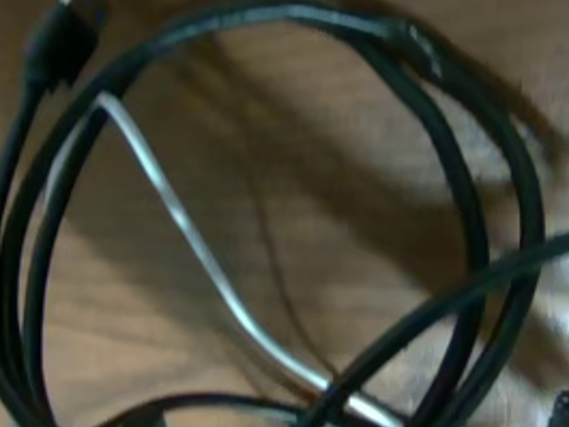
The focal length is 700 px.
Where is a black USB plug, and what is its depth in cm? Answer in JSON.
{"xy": [63, 41], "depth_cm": 18.5}
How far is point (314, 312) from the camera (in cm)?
18.1
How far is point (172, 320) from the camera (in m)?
0.213
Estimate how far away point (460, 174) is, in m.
0.143
